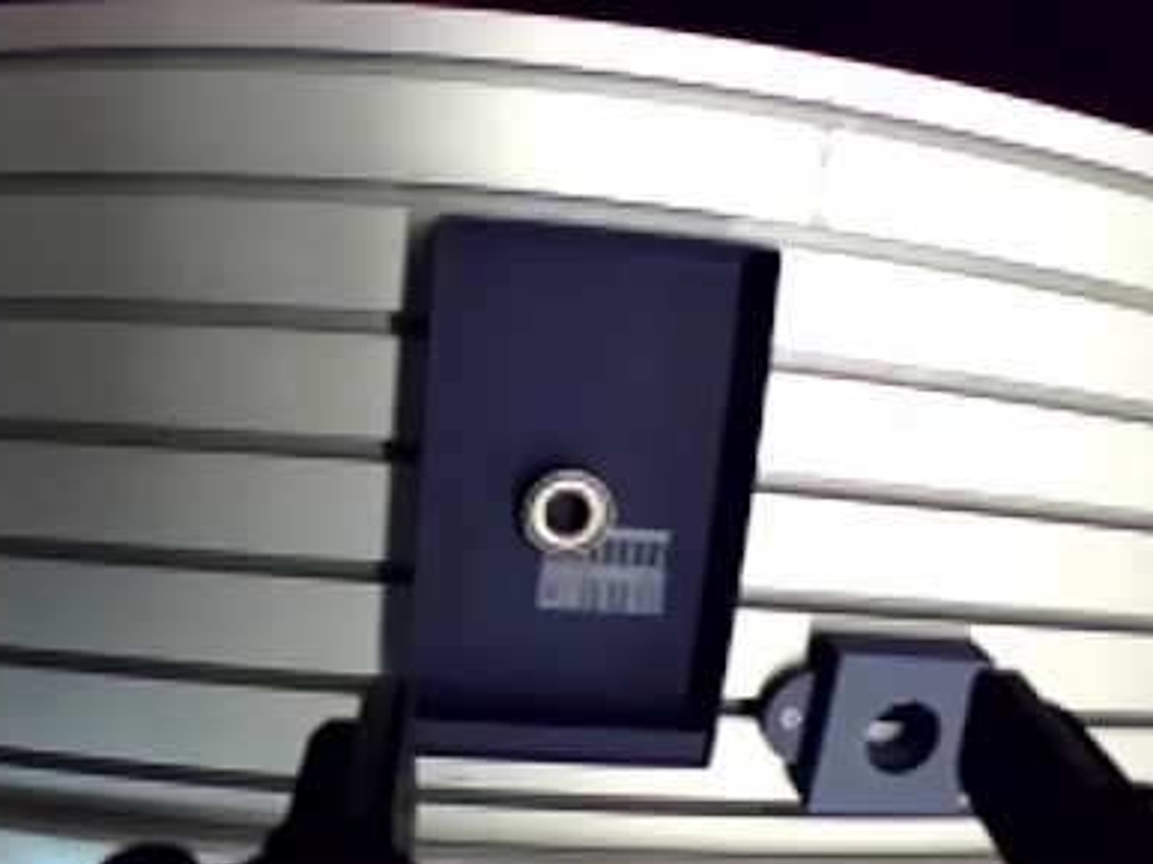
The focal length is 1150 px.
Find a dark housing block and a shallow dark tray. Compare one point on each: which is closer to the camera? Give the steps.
Dark housing block: pixel (843, 775), depth ≈ 46.9 cm
Shallow dark tray: pixel (577, 327), depth ≈ 42.5 cm
Depths: 42.5 < 46.9
Closer: shallow dark tray
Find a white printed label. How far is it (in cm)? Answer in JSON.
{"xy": [607, 575], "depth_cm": 45.6}
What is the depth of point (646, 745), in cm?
45.6
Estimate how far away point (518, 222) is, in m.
0.394
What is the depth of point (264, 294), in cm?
42.1
